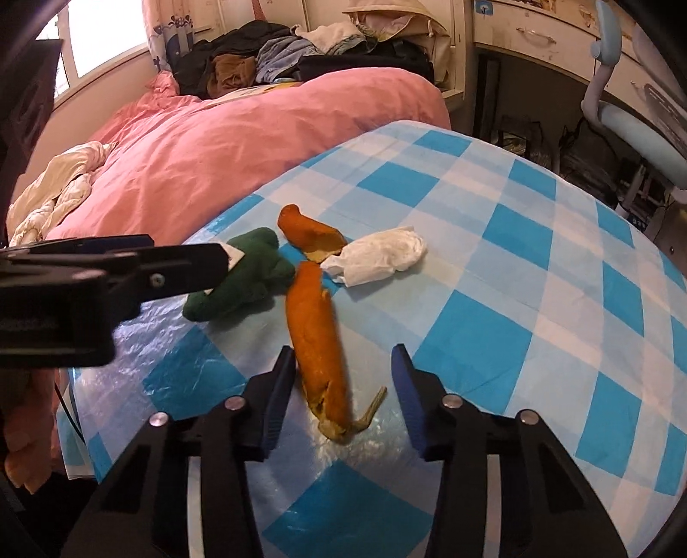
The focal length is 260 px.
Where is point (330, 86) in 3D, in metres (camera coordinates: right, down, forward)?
(-0.020, -0.320, 0.328)

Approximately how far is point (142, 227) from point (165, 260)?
172 mm

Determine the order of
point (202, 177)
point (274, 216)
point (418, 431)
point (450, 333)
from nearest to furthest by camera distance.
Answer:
point (418, 431) → point (450, 333) → point (274, 216) → point (202, 177)

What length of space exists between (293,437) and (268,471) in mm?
21

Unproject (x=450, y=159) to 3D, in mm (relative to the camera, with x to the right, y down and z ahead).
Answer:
(111, -135, 235)

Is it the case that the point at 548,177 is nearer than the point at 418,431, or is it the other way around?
the point at 418,431

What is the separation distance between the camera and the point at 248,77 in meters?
0.64

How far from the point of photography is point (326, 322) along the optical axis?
0.388ft

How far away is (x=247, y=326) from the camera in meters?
0.14

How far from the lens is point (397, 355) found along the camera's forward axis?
11.0cm

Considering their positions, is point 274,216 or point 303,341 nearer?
point 303,341

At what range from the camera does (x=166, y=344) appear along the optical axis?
5.42 inches

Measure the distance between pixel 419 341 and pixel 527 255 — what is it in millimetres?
108

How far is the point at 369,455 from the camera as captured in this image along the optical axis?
9.8 cm

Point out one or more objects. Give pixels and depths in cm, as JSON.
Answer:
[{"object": "green felt toy", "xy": [241, 275], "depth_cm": 13.6}, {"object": "crumpled white tissue", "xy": [378, 258], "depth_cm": 14.8}, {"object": "blue-checked tablecloth", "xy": [537, 275], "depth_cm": 14.3}, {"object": "long orange peel", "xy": [316, 344], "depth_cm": 11.1}, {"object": "shorter curled peel", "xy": [309, 234], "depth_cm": 16.4}]

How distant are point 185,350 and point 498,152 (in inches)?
14.17

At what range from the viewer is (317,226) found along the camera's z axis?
16.4 centimetres

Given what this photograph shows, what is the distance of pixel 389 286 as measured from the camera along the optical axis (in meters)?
0.15
